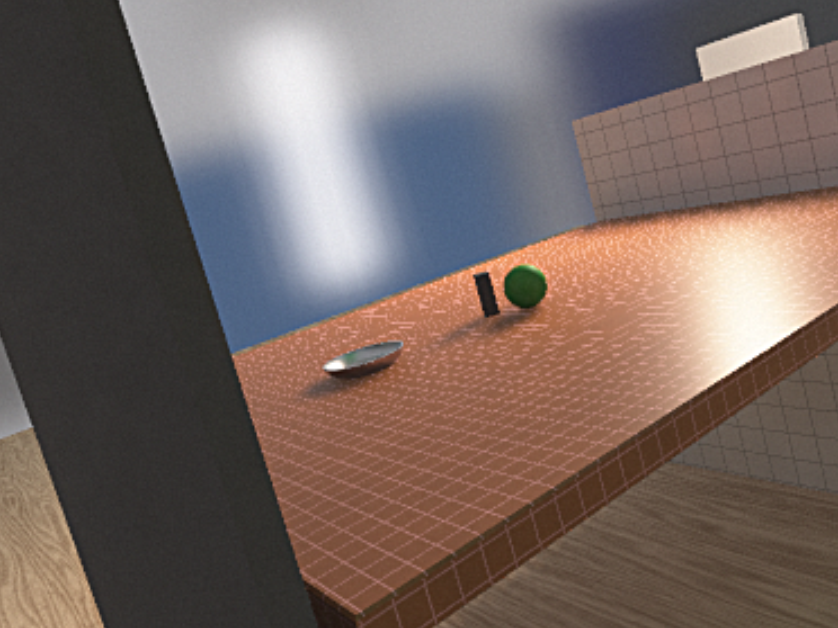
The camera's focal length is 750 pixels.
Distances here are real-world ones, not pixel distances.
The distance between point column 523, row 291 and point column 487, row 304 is 63 millimetres.
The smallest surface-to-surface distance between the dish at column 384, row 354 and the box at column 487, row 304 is 135 millimetres.
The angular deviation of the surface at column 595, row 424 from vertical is 90 deg.
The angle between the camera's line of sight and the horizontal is 10 deg.
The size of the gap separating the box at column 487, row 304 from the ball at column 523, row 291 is 14 millimetres.
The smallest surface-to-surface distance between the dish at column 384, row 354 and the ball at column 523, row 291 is 153 millimetres.
